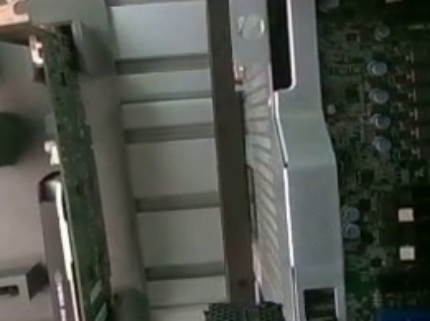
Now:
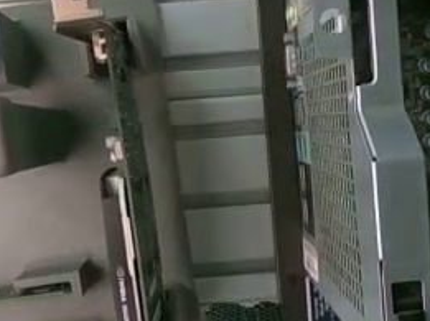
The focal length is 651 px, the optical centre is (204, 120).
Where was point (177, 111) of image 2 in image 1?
[129, 114]
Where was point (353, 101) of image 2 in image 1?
[272, 106]
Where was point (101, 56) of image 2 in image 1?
[38, 61]
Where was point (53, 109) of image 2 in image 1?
[2, 112]
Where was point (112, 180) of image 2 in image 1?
[52, 184]
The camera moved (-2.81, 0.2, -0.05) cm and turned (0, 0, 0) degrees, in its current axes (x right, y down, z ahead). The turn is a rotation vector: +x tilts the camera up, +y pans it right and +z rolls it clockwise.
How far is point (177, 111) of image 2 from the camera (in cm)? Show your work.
Match in image 1: (129, 114)
Lens distortion: small
With the camera's turn undone = (129, 114) rotated by (0, 0, 0) degrees = (129, 114)
Shift in x = 129 − 177 = -48 px
Pixels from centre = 129 − 204 = -75 px
Depth = (focal length × move right − pixels from centre × move ahead) ÷ shift = (651 × (-2.81) − (-75) × (-0.05)) ÷ (-48) = (-1829.31 − 3.75) ÷ (-48) = -1833.06 ÷ (-48) = 38.2 cm
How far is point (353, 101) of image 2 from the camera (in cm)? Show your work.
Match in image 1: (272, 106)
Lens distortion: small
With the camera's turn undone = (272, 106) rotated by (0, 0, 0) degrees = (272, 106)
Shift in x = 272 − 353 = -81 px
Pixels from centre = 272 − 204 = 68 px
Depth = (focal length × move right − pixels from centre × move ahead) ÷ shift = (651 × (-2.81) − 68 × (-0.05)) ÷ (-81) = (-1829.31 − (-3.4)) ÷ (-81) = -1825.91 ÷ (-81) = 22.5 cm
